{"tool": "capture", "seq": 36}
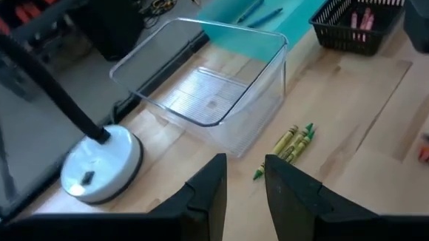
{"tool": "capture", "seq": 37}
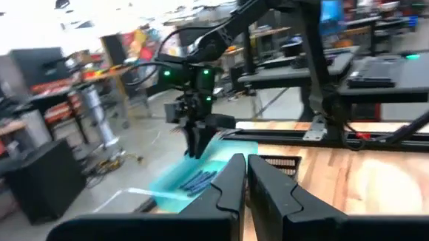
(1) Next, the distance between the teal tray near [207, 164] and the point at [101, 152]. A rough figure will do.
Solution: The distance is about 3.11 m.
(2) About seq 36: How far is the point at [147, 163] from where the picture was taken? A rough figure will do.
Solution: 0.37 m.
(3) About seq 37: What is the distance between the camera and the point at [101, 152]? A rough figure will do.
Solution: 3.40 m.
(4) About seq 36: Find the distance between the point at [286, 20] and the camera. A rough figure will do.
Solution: About 0.37 m from the camera.
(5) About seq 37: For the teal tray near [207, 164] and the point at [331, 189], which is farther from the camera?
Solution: The farther one is the teal tray near [207, 164].
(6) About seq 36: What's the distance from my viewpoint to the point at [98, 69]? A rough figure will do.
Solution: Somewhere near 2.41 m.
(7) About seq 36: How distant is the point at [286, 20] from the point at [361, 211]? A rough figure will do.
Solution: About 0.37 m, straight-line.
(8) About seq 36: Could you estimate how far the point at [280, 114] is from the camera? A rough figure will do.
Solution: Around 0.34 m.
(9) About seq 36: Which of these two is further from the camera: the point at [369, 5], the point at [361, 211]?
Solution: The point at [369, 5] is further.
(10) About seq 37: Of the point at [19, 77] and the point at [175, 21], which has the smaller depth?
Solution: It looks like the point at [19, 77] is nearer.
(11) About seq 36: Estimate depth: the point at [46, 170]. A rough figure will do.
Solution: Estimated at 0.43 m.
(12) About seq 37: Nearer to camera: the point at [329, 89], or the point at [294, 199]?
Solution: The point at [294, 199] is the nearer one.
